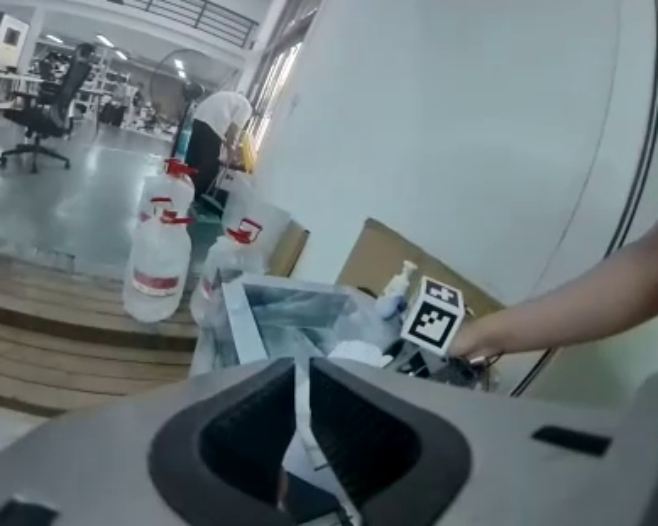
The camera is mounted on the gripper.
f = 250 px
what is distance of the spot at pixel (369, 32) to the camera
About 1.14 metres.
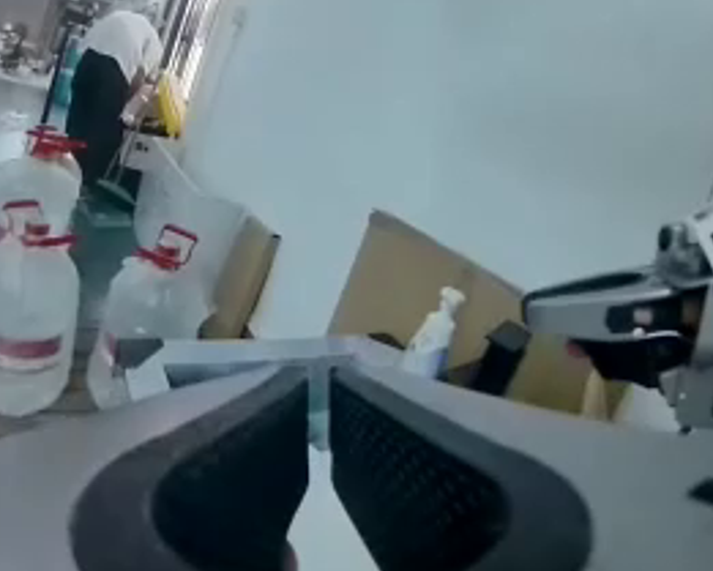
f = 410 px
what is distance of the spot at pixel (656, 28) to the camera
About 0.49 metres.
